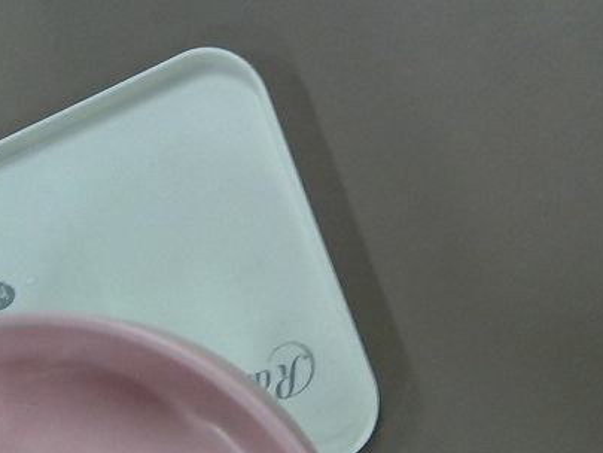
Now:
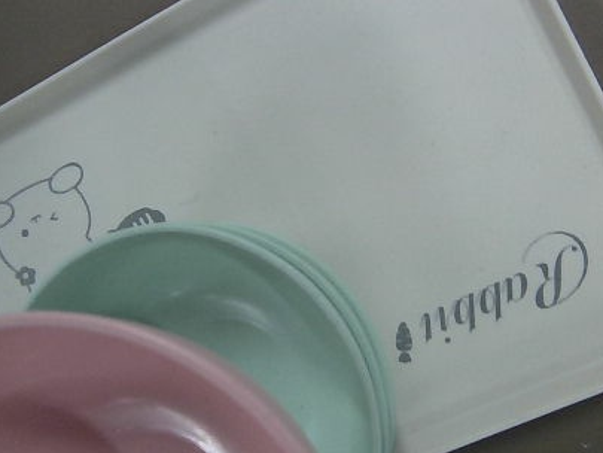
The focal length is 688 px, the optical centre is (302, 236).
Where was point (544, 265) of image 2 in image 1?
[283, 366]
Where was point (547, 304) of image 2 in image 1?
[283, 396]
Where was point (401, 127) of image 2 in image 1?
[188, 246]
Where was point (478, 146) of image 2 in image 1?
[242, 269]
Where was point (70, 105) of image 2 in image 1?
out of view
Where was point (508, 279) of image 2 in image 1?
[257, 373]
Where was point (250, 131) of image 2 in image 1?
[79, 234]
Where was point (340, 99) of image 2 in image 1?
[145, 217]
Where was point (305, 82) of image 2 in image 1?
[121, 201]
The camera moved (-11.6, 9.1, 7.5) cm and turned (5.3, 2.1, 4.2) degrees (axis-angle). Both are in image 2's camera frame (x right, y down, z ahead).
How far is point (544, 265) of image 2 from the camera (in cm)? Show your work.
In image 1: (283, 366)
Lens distortion: small
Corrected for the turn = (283, 366) rotated by (-5.3, -2.1, -4.2) degrees = (269, 435)
Shift in x = 269 - 544 = -275 px
Pixels from centre = 269 - 302 = -33 px
Depth = (focal length * move right - pixels from centre * move ahead) / shift = (688 * (-11.6) - (-33) * 7.5) / (-275) = (-7980.8 - (-247.5)) / (-275) = -7733.3 / (-275) = 28.1 cm
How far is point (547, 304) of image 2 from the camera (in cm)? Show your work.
In image 1: (283, 396)
Lens distortion: small
Corrected for the turn = (283, 396) rotated by (-5.3, -2.1, -4.2) degrees = (271, 467)
Shift in x = 271 - 547 = -276 px
Pixels from centre = 271 - 302 = -31 px
Depth = (focal length * move right - pixels from centre * move ahead) / shift = (688 * (-11.6) - (-31) * 7.5) / (-276) = (-7980.8 - (-232.5)) / (-276) = -7748.3 / (-276) = 28.1 cm
